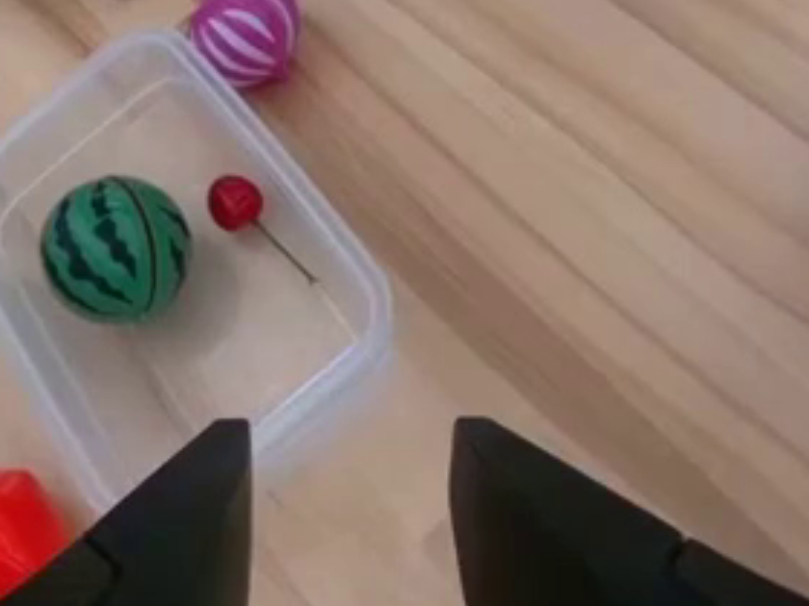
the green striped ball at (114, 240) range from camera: 36.7 centimetres
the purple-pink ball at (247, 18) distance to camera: 40.3 centimetres
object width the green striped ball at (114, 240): 5.8 centimetres
